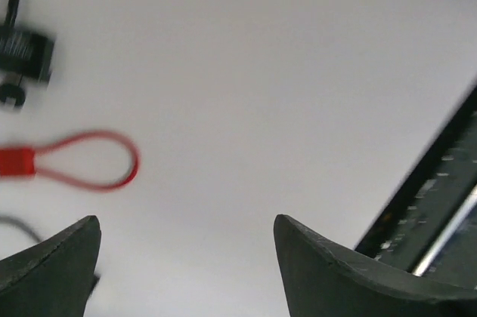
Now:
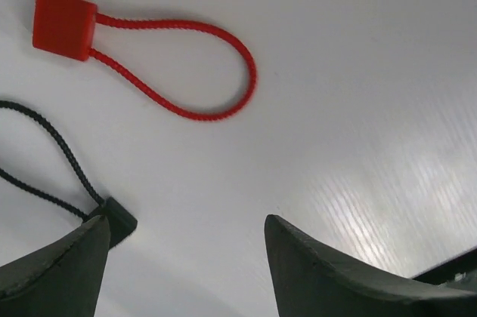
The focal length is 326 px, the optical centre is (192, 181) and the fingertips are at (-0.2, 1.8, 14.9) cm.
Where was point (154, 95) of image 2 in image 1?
[79, 183]
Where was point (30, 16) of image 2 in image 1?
out of view
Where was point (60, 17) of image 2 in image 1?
[10, 158]
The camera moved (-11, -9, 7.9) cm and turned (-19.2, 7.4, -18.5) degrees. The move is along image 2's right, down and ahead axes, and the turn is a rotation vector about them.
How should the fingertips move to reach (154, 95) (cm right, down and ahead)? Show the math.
Match in image 1: (79, 183)
Lens distortion: small
Corrected for the turn = (79, 183) rotated by (19.2, -7.4, 18.5) degrees = (44, 18)
Parallax in x = 44 − 154 = -110 px
Pixels from centre = 44 − 192 = -148 px
Depth = (focal length × move right − pixels from centre × move ahead) ÷ parallax = (326 × (-11) − (-148) × 7.9) ÷ (-110) = (-3586 − (-1169.2)) ÷ (-110) = -2416.8 ÷ (-110) = 22.0 cm
Right of the camera = (x − centre x) × depth ÷ focal length = (154 − 192) × 22.0 ÷ 326 = -2.6 cm
Down from the camera = (y − centre y) × depth ÷ focal length = (95 − 181) × 22.0 ÷ 326 = -5.8 cm
From the fingertips = (right, down, depth) − fingertips = (-2.6, -5.8, 22.0) − (-0.2, 1.8, 14.9) = (-2.4, -7.6, 7.1) cm
Would the fingertips close on that exact spot? no
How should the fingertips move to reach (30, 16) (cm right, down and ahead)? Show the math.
Match in image 1: out of view, so can't triangulate
Depth ≈ 19.7 cm
Right of the camera ≈ -9.9 cm
Down from the camera ≈ -10.2 cm
From the fingertips = (right, down, depth) − fingertips = (-9.9, -10.2, 19.7) − (-0.2, 1.8, 14.9) = (-9.7, -12.0, 4.8) cm
Would the fingertips close on that exact spot? no
